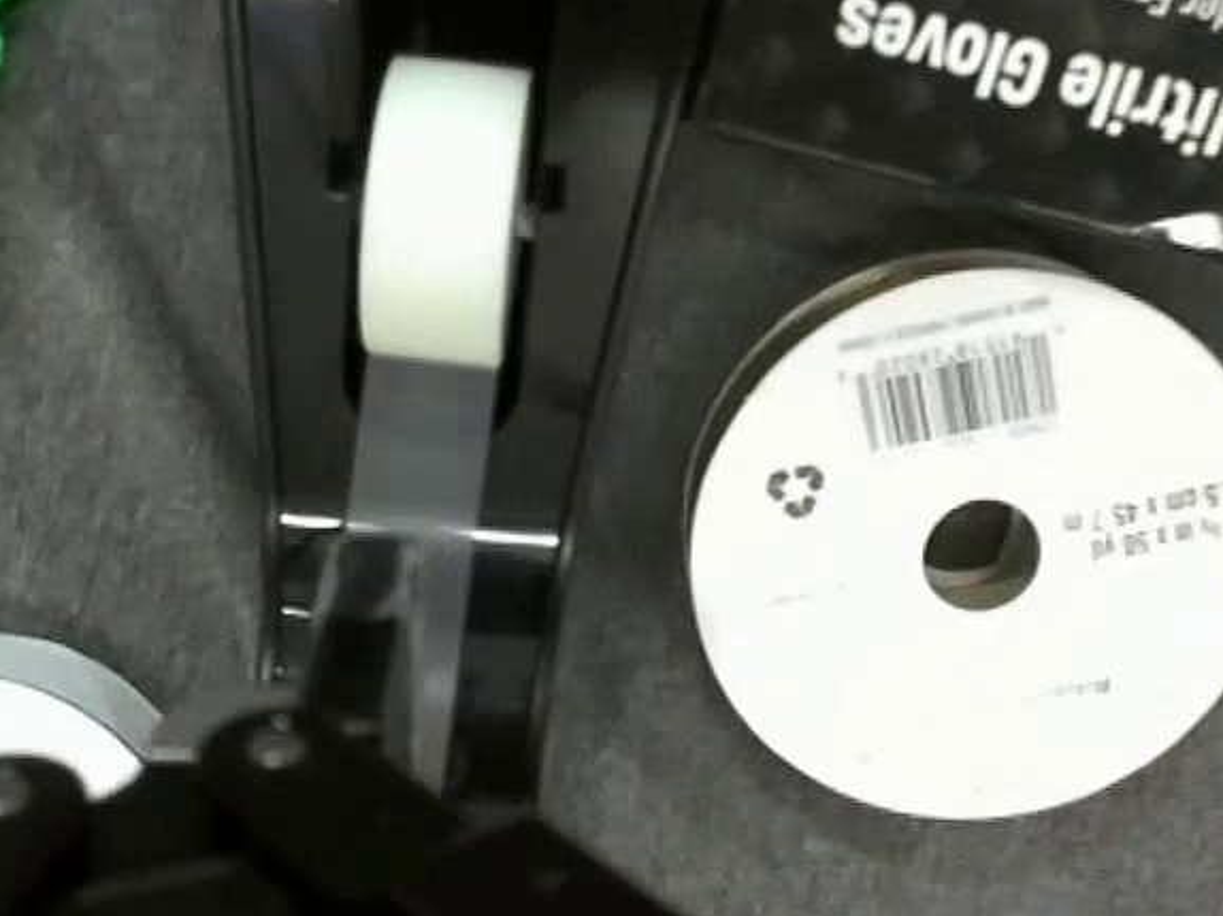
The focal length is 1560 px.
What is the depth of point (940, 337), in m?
0.26
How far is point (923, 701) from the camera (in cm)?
27.5
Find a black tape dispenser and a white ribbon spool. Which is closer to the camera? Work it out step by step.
Black tape dispenser: pixel (593, 192), depth ≈ 21.4 cm
White ribbon spool: pixel (836, 661), depth ≈ 27.3 cm
Compare the depths: 21.4 < 27.3
Closer to the camera: black tape dispenser
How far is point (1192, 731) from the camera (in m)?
0.30
